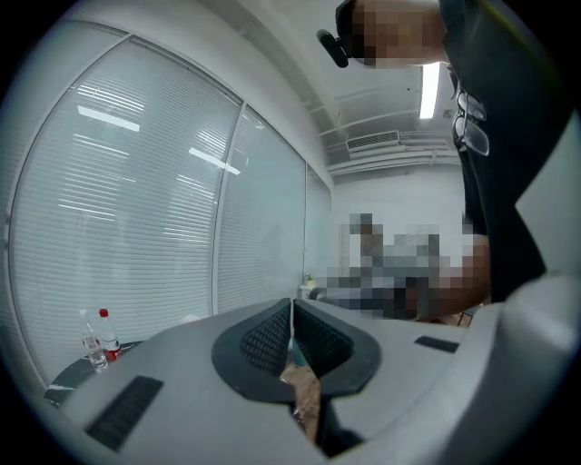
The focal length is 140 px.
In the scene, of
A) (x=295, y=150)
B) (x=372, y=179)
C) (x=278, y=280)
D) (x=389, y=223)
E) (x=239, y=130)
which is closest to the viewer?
(x=239, y=130)

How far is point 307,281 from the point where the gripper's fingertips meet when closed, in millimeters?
1564

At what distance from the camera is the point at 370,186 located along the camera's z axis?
2.449m

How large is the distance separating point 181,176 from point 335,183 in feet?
9.409

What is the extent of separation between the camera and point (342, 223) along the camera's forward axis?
102.03 inches

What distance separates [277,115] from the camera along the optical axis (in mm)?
1297

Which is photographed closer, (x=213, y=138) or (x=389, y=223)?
(x=213, y=138)

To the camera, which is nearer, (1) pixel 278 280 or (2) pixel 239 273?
(2) pixel 239 273

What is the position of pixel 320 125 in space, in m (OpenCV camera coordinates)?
(0.616, -2.075, 2.234)

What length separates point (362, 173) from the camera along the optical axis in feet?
8.454

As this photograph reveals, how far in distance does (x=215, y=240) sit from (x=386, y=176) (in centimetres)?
307.3

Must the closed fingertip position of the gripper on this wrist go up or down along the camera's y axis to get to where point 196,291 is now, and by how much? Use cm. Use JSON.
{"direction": "down", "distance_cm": 28.8}

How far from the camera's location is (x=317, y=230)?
78.94 inches

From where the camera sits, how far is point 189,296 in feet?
2.035

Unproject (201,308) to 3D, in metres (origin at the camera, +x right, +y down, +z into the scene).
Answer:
(-0.515, 0.450, 0.667)

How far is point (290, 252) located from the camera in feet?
4.650

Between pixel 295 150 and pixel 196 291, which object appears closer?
pixel 196 291

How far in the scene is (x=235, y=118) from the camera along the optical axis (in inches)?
34.08

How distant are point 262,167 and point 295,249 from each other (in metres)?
0.894

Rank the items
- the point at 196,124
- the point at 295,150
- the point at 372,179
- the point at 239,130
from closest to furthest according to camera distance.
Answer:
the point at 196,124, the point at 239,130, the point at 295,150, the point at 372,179

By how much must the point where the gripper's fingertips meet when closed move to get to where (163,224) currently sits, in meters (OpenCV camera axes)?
(-0.636, -0.091, 0.434)

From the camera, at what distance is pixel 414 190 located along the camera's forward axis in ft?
6.461

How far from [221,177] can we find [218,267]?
0.572 meters

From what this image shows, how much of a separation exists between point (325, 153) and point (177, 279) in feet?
9.869

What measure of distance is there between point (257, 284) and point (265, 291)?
12.1cm

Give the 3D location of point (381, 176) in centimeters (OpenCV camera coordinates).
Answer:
(187.3, -112.9, 235.3)

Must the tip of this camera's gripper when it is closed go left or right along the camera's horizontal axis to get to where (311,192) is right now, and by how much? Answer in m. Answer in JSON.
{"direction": "right", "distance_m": 0.319}
